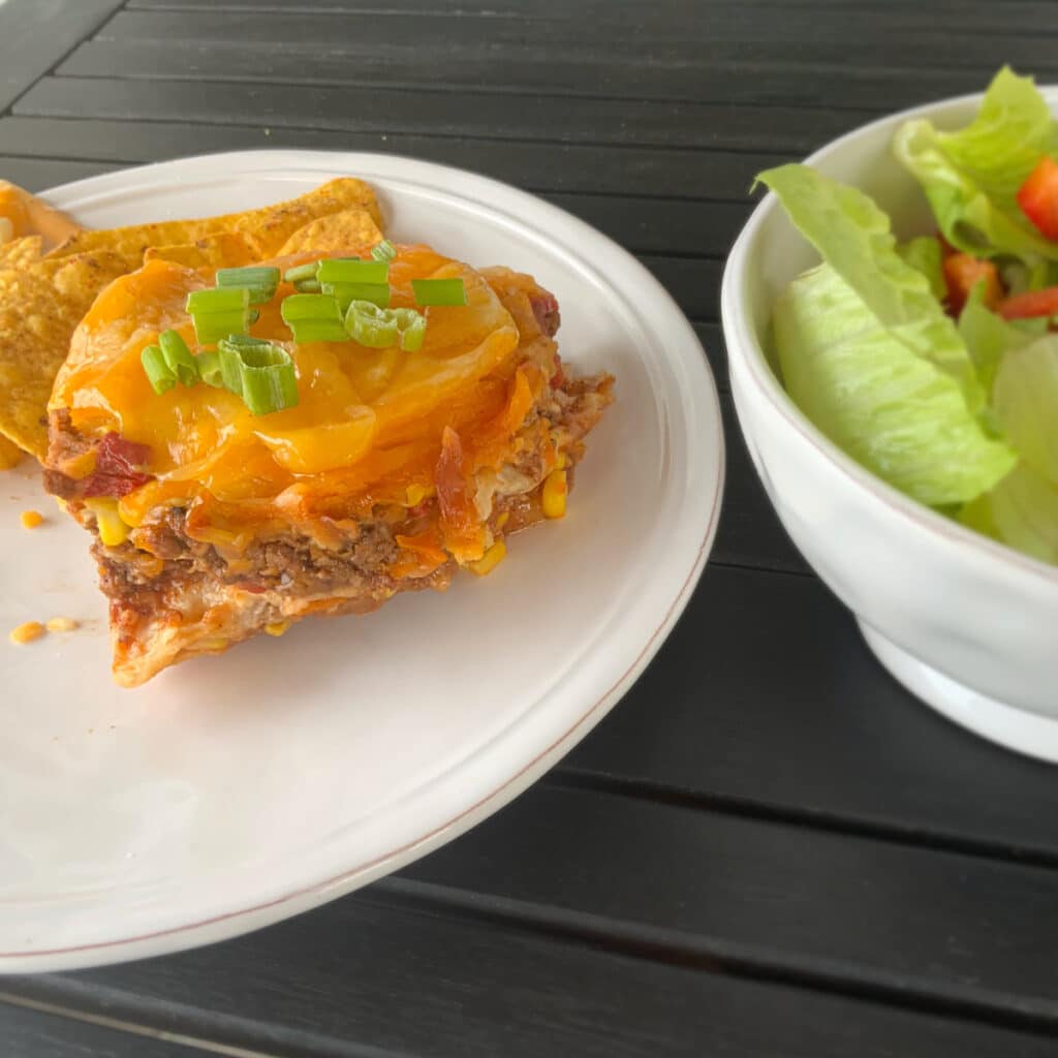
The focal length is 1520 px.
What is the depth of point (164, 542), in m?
0.270
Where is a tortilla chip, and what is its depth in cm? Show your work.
Location: (252, 221)
Opposite edges: (52, 256), (372, 199)
Size in pixels = sqrt((372 - 52)^2 + (256 - 199)^2) = 325 px
Actual size ≈ 7.5 cm
Depth = focal length * actual size / size in pixels = 1520 * 7.5 / 325 = 35.1 cm
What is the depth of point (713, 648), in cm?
28.2
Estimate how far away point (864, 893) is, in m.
0.244
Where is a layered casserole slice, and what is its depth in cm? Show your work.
Location: (308, 438)
Opposite edges: (54, 493), (609, 379)
Size in pixels = sqrt((609 - 54)^2 + (493 - 379)^2) = 567 px
Actual size ≈ 10.2 cm
Depth = focal length * actual size / size in pixels = 1520 * 10.2 / 567 = 27.3 cm
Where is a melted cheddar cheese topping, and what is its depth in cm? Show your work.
Location: (333, 415)
Opposite edges: (49, 407), (543, 382)
Size in pixels = sqrt((543 - 49)^2 + (407 - 382)^2) = 495 px
Actual size ≈ 8.8 cm
Depth = focal length * actual size / size in pixels = 1520 * 8.8 / 495 = 27.0 cm
